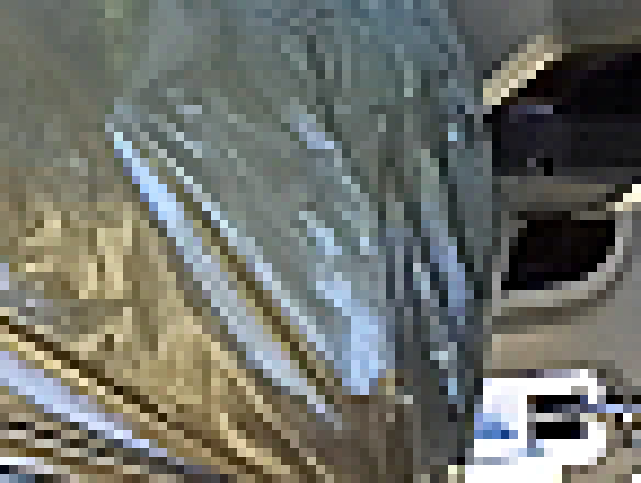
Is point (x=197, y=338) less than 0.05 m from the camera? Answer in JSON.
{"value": false}
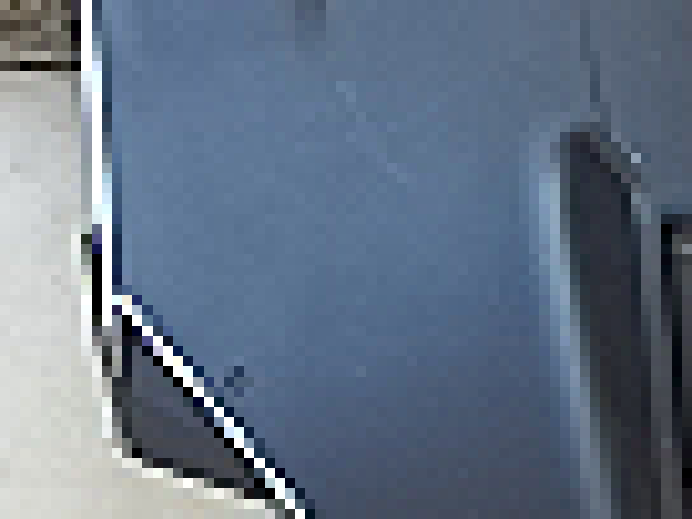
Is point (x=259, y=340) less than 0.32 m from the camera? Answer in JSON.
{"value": false}
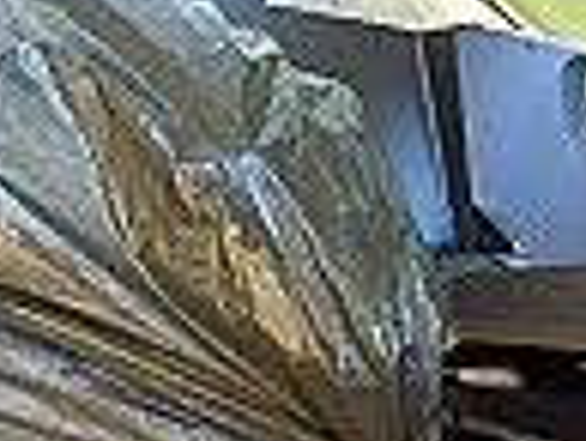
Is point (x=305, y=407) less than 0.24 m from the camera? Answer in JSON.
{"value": true}
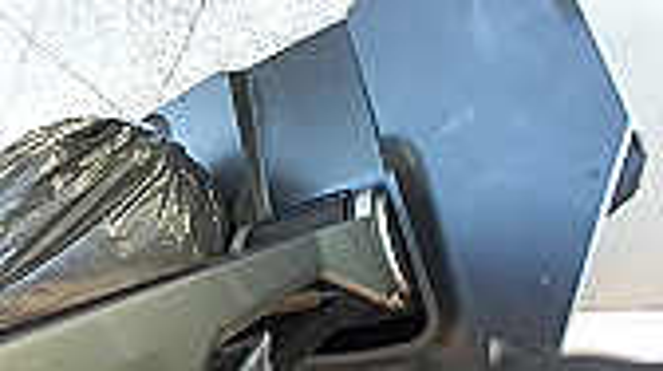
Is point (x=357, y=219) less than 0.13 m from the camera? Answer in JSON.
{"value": false}
